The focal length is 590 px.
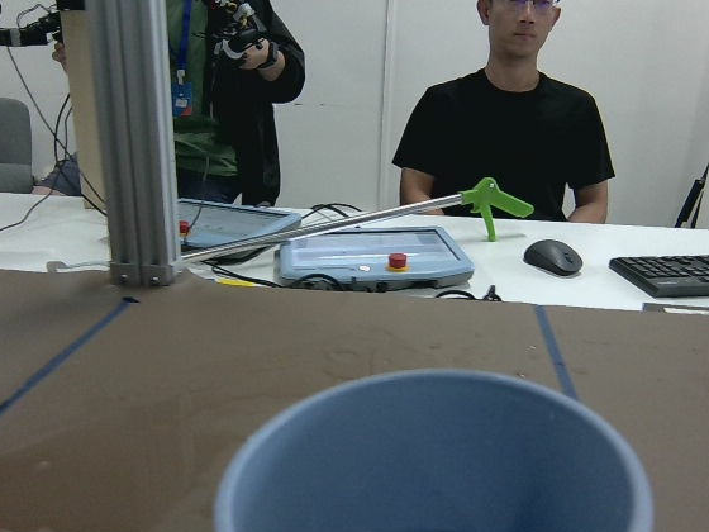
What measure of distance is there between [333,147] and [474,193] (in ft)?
4.808

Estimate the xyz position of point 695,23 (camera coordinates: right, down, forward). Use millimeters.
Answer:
(1323, -941, 2197)

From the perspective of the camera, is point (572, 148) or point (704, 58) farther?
point (704, 58)

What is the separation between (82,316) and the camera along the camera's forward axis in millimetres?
536

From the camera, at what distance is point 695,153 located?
235.8cm

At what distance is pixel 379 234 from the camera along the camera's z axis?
3.376 feet

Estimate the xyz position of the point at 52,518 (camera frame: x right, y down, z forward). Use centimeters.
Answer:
(-15.6, 13.1, 31.1)

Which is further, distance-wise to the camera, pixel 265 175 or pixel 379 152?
pixel 379 152

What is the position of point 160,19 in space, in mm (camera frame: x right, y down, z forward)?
(-174, -221, 525)

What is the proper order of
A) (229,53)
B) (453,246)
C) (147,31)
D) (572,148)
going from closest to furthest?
1. (147,31)
2. (453,246)
3. (229,53)
4. (572,148)

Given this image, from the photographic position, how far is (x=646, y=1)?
7.173 ft

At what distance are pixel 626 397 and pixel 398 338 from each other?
18.6cm

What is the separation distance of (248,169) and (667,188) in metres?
1.798

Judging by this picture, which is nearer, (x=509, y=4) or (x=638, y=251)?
(x=638, y=251)

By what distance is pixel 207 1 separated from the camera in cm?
116.8

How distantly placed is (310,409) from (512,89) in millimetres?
1316

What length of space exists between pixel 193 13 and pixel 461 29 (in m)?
1.150

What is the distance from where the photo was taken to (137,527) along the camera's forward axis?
1.006 ft

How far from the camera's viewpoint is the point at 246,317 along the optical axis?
54.3cm

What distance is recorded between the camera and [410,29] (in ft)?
7.487

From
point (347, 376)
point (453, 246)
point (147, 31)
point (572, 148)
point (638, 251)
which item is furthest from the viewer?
point (572, 148)

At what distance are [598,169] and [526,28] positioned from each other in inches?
14.98

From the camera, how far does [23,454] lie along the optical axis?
35.9 centimetres
